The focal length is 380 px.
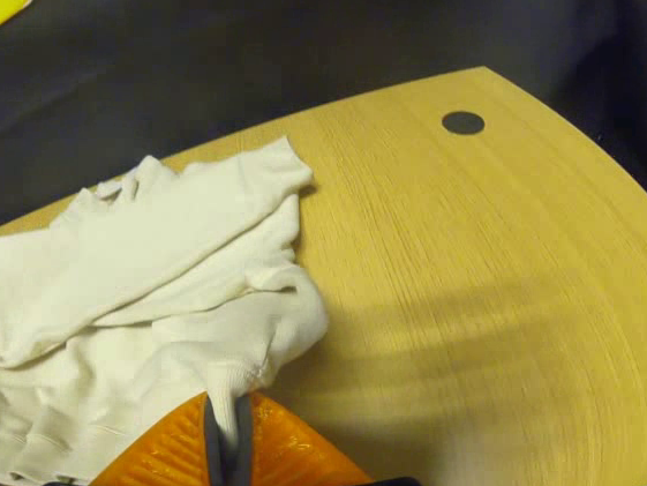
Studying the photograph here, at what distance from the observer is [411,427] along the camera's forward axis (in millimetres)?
218

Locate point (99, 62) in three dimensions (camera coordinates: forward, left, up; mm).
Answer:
(389, 296, 292)

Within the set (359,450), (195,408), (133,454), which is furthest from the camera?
(359,450)

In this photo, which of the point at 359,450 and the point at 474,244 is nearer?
the point at 359,450

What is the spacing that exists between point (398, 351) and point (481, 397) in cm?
7.6

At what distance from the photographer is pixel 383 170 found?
1.313ft

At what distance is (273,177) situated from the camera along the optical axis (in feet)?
1.257

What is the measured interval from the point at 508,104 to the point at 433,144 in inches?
6.32

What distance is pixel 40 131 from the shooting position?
43.9 centimetres

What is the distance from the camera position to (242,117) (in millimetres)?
522

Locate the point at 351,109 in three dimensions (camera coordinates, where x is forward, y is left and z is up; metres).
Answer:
(0.504, -0.048, 0.216)

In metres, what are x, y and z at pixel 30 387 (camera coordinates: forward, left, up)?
(0.248, 0.270, -0.168)

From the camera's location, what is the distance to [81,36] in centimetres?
34.8

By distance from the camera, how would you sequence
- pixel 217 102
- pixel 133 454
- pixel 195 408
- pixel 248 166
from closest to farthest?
pixel 133 454, pixel 195 408, pixel 248 166, pixel 217 102

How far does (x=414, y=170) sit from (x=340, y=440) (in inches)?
11.89

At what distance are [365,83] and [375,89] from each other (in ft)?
0.070

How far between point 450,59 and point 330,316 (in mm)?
495

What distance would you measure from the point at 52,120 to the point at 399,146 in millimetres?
516

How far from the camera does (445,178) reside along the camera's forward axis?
0.370 m

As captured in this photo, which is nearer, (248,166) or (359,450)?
(359,450)

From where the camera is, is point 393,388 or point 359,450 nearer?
point 359,450

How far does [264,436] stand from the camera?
107 mm

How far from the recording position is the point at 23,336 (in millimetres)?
283
